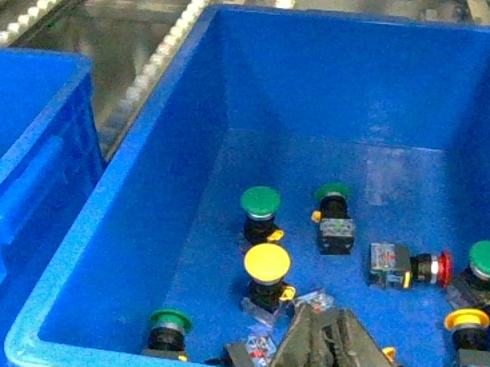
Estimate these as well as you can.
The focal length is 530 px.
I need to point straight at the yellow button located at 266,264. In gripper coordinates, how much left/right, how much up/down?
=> left 1.6 cm, down 20.0 cm
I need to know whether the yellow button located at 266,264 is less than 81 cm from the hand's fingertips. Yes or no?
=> yes
